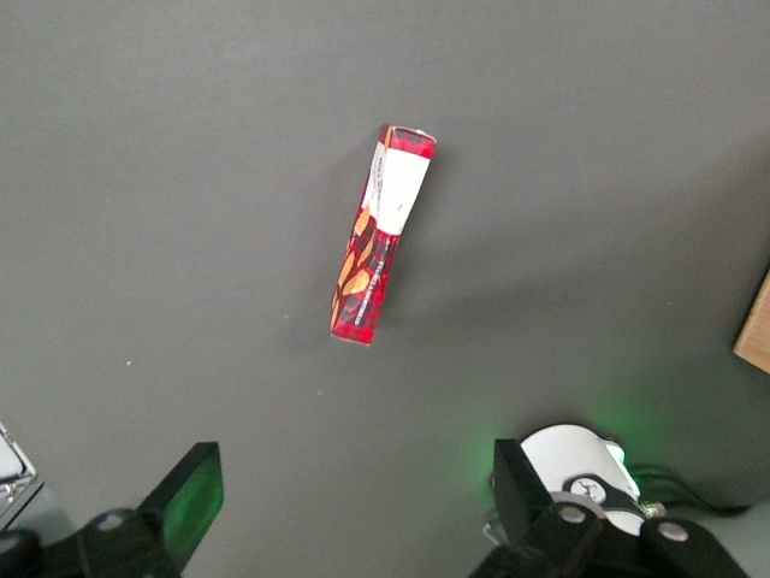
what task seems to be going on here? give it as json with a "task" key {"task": "probably getting ready to pick something up from the grey surface with the gripper, though nothing is held yet"}
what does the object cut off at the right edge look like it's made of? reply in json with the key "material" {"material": "wood"}
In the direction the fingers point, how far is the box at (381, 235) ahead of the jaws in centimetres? 27.9 centimetres.
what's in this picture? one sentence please a narrow red and white box with almonds printed on it lies on a plain grey surface, with black gripper fingers at the bottom and part of a light wooden object at the right edge.
